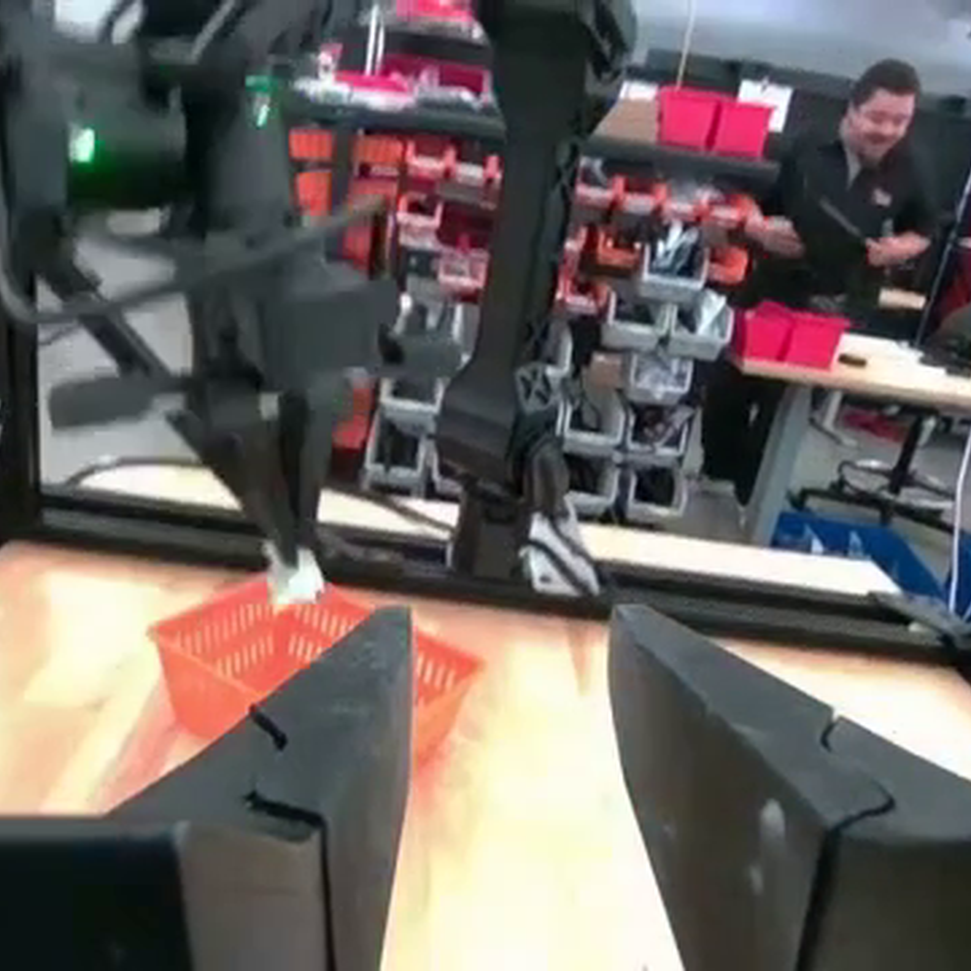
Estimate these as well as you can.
tool-frame up/down offset to the bin seen at (262, 662) ... down 9 inches
end effector to the bin seen at (262, 662) axial ... 14 inches
hand lateral shift for the bin seen at (262, 662) ... left 4 inches
